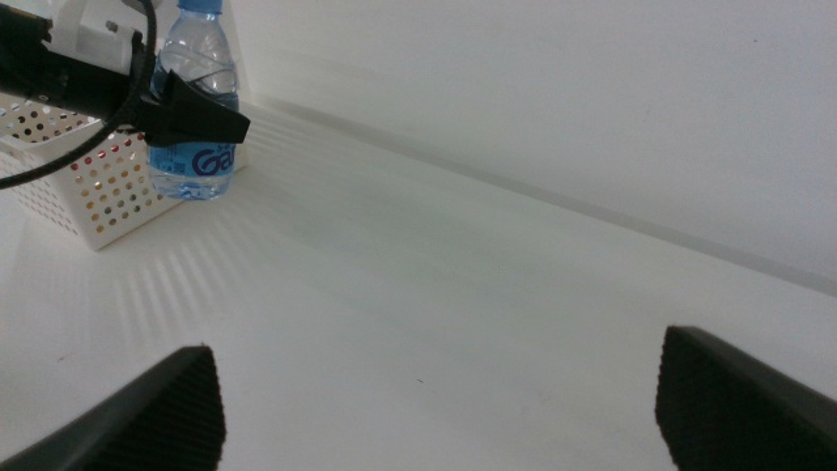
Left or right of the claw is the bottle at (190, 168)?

left

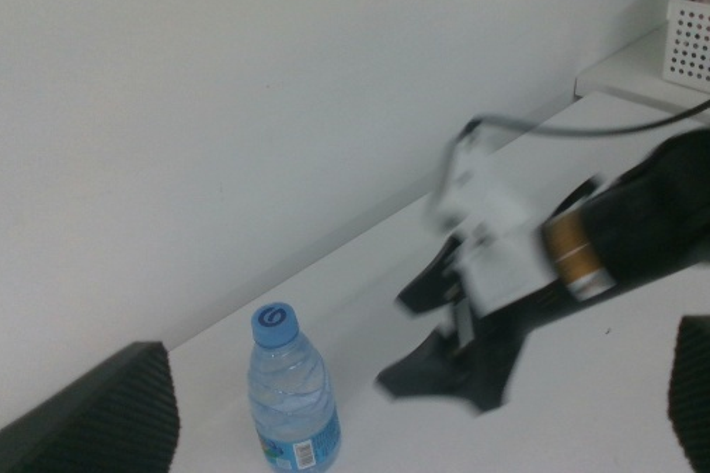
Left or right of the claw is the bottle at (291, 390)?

left

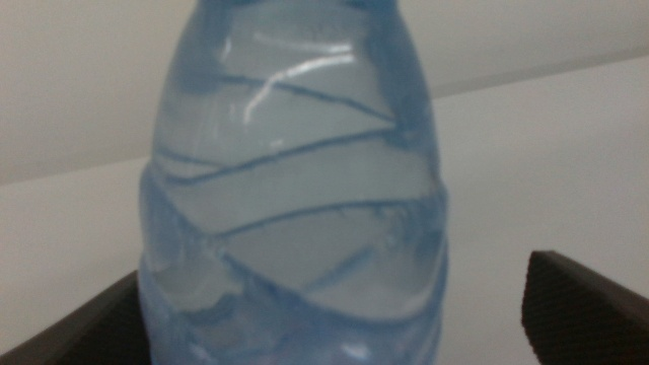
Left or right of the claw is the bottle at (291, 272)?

left

